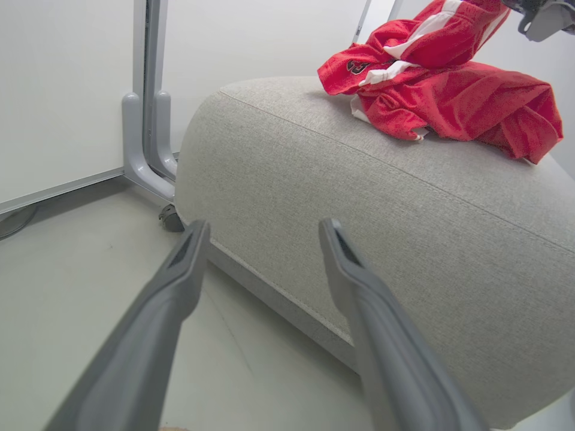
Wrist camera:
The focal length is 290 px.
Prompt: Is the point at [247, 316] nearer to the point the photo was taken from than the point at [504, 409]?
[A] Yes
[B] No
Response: B

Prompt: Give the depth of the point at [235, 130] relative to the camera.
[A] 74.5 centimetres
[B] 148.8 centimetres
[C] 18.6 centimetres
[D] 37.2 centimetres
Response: D

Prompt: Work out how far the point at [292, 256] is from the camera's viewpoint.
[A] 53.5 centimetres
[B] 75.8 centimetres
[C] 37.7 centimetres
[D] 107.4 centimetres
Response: C

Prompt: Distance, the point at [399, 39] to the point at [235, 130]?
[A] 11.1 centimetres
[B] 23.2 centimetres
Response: B

